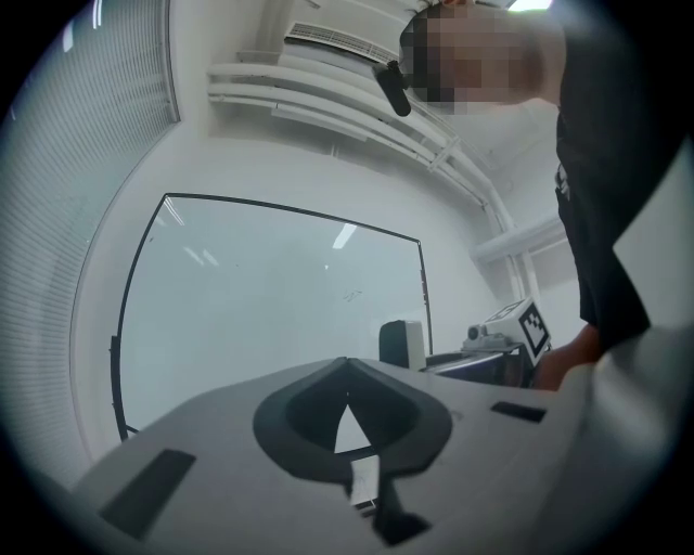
Please identify which of the spot at (478, 249) and the spot at (358, 257) is nearest the camera. Reply in plain English.
Answer:
Looks like the spot at (358, 257).
The spot at (442, 179) vs the spot at (267, 150): is the first one farther from the camera? Reply YES or NO.
Answer:
YES.
How far does the spot at (234, 160) lie from the point of view of this shot? Reply in plain English.
Answer:
90.7cm.
depth of the spot at (466, 246)
Reply in plain English.
Answer:
I'd say 159.4cm.
Let me know the depth of the spot at (484, 327). Reply in plain English.
Answer:
Somewhere near 18.2cm.
